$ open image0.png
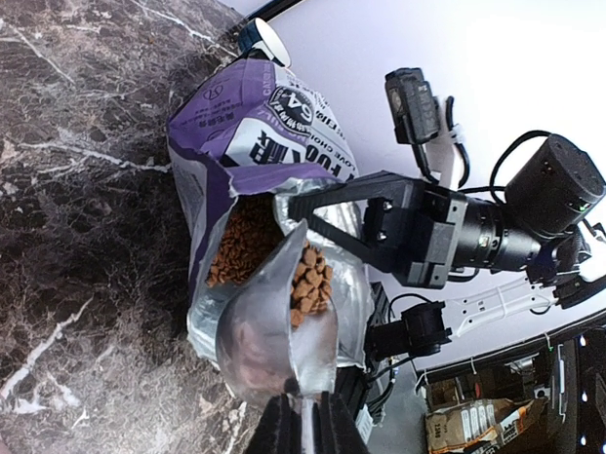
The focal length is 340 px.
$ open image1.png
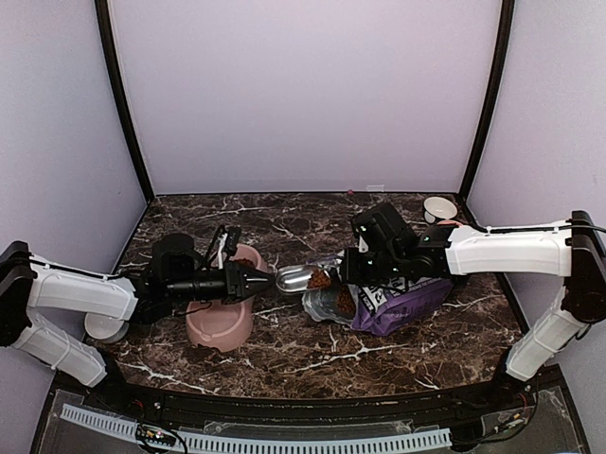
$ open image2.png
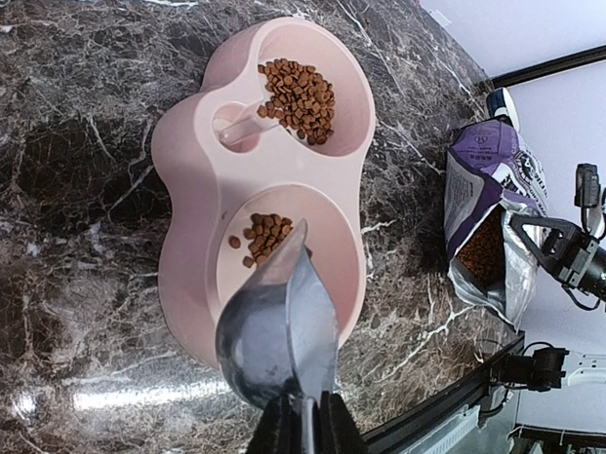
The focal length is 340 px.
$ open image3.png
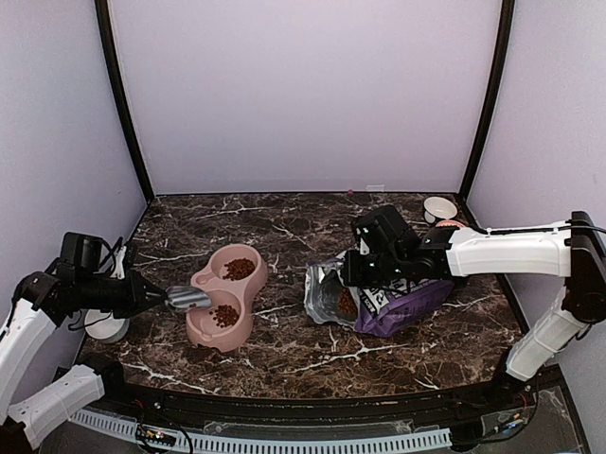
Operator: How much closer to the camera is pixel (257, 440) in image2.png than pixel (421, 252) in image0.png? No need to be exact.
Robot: 140 millimeters
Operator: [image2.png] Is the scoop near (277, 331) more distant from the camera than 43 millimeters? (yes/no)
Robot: yes
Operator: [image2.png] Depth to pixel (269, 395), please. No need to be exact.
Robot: around 92 millimeters
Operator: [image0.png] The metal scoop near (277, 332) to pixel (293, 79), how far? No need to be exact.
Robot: around 304 millimeters
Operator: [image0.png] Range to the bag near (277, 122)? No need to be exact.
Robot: around 257 millimeters
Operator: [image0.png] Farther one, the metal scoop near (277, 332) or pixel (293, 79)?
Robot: pixel (293, 79)
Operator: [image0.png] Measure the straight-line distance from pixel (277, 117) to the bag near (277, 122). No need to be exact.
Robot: around 5 millimeters
